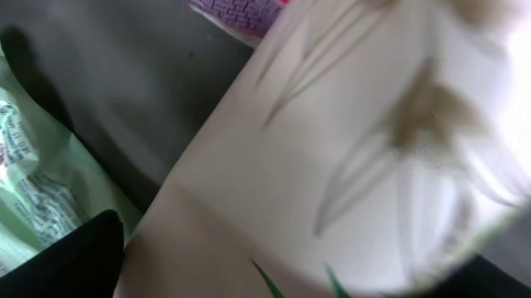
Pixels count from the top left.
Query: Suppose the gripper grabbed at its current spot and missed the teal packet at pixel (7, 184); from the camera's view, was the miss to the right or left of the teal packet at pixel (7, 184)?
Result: right
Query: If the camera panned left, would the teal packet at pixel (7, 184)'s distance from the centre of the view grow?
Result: no
